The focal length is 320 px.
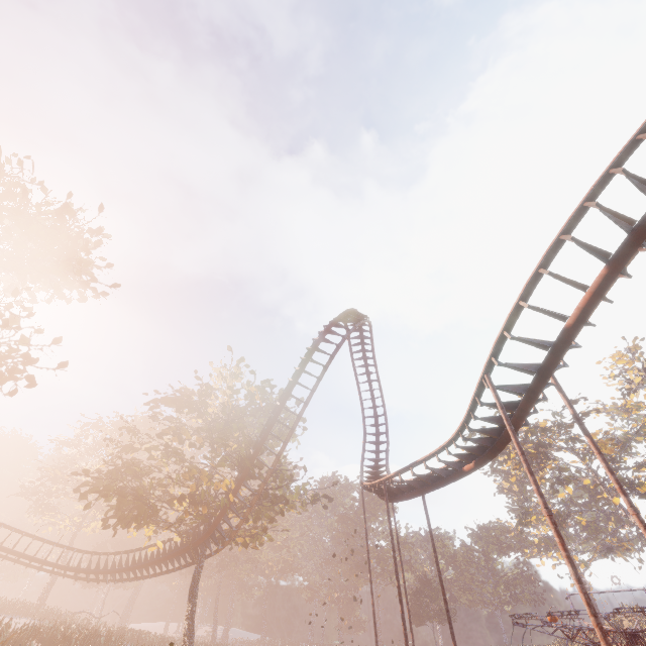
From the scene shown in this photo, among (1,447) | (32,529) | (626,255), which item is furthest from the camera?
(1,447)

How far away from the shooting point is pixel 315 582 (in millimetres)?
79062

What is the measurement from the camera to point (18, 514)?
202ft

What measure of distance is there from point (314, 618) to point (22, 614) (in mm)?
62482

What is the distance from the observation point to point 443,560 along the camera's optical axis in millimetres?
69500

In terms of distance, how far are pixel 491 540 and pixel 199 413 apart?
67.3m

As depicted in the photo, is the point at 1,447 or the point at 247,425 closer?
the point at 247,425

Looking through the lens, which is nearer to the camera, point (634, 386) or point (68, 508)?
point (634, 386)

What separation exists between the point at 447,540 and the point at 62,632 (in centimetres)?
7490

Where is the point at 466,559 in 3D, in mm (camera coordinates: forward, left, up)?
(64062, -28528, -46946)

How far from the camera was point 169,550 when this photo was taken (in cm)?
2448

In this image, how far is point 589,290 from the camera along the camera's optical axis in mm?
8242

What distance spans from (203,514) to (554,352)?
2117 cm

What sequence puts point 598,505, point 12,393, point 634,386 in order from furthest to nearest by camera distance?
point 598,505 → point 634,386 → point 12,393

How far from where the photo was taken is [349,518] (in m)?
69.8

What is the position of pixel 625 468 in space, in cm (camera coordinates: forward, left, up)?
(4122, -3858, -1861)

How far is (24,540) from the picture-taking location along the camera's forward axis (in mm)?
57750

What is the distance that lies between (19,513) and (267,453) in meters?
69.4

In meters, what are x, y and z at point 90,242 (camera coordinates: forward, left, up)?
(15.55, 11.20, 3.86)

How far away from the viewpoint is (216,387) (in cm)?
3020

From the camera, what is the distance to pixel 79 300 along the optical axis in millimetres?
17281

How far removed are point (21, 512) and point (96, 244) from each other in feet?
248

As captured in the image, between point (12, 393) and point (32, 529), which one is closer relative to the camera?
point (12, 393)
